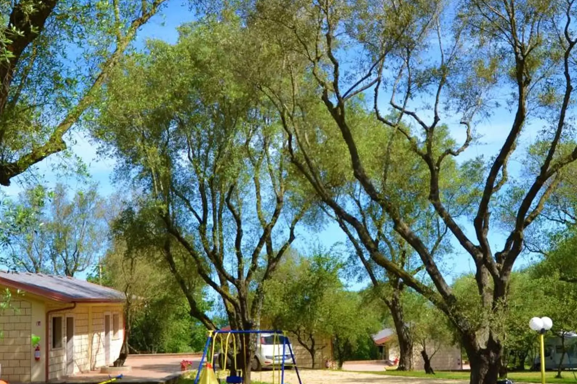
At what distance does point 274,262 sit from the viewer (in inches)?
980

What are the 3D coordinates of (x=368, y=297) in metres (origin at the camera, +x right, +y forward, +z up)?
(3.31, 35.38, -4.38)

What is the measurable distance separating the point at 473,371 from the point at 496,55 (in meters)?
6.49

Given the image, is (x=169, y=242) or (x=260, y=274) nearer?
(x=169, y=242)

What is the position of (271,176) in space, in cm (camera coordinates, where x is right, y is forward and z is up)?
(-48, 2464, 44)

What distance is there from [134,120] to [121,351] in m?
15.7

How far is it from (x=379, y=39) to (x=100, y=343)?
20745 mm

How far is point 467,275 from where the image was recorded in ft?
130

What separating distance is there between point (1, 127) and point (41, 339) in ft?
50.4

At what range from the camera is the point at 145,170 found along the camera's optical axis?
2369 centimetres

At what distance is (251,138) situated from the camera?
24.5m

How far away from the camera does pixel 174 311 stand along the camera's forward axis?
37.9m

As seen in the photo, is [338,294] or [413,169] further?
[338,294]

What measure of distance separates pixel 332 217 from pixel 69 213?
2503 centimetres

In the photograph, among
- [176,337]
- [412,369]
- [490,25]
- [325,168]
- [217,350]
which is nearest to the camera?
[490,25]

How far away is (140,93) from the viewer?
20451 mm

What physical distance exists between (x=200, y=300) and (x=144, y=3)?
25.5 meters

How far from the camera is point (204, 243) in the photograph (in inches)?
940

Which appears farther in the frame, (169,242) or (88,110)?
(169,242)

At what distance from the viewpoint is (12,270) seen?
1101 cm

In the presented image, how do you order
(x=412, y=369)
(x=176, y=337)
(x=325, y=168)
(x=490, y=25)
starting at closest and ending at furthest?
(x=490, y=25) < (x=325, y=168) < (x=412, y=369) < (x=176, y=337)

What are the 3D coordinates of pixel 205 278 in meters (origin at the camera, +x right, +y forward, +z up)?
(-2.38, 24.66, -2.49)

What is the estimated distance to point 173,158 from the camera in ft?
78.4
